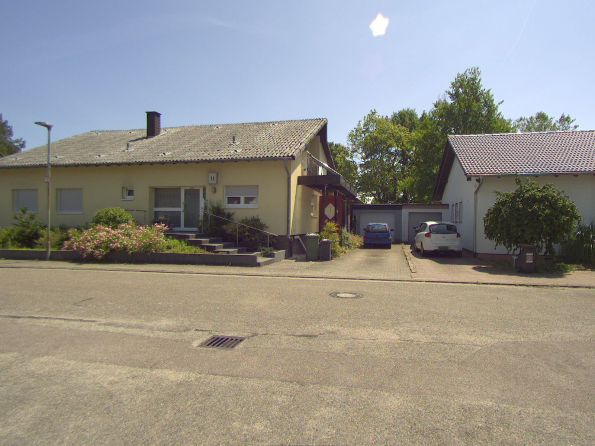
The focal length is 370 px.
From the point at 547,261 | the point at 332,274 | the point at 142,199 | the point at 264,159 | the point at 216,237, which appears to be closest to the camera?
the point at 332,274

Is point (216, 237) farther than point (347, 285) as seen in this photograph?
Yes

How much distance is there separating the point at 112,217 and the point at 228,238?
4.63m

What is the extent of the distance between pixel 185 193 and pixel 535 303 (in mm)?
14589

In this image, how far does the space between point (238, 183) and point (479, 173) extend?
408 inches

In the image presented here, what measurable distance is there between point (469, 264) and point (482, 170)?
178 inches

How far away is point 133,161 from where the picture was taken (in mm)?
17576

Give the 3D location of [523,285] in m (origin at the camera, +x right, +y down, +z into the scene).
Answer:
(5.74, 1.54, 9.19)

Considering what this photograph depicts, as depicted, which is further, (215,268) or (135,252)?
(135,252)

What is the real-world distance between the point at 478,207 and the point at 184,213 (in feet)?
43.7

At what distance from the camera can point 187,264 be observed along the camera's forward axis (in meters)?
12.1

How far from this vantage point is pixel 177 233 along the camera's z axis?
14.2 meters

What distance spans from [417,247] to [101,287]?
50.7 ft

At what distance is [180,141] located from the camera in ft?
62.5

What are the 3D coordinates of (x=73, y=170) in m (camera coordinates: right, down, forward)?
(-11.13, -2.51, 18.45)

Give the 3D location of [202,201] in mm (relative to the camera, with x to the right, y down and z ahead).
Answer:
(-4179, -917, 16177)

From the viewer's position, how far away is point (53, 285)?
8.08 metres

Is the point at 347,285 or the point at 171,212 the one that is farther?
the point at 171,212

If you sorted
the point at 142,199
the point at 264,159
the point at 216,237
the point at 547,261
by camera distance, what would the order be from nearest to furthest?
1. the point at 547,261
2. the point at 216,237
3. the point at 264,159
4. the point at 142,199

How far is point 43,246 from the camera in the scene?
13608 mm

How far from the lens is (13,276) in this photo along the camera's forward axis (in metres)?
9.13

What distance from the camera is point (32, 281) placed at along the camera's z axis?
335 inches

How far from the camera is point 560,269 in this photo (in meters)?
12.0
